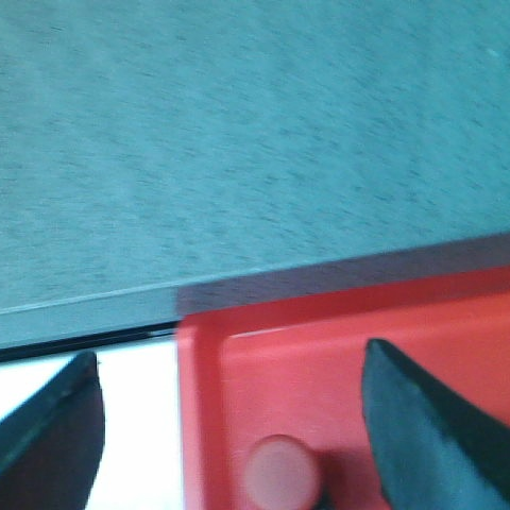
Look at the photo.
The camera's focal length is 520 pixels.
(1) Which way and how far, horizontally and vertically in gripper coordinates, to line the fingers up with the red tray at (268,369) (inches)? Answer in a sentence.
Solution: The sideways and vertical offset from the gripper's axis to the red tray at (268,369) is 0.9in to the right and 5.2in down.
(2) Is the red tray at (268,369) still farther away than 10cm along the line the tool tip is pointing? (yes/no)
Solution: yes
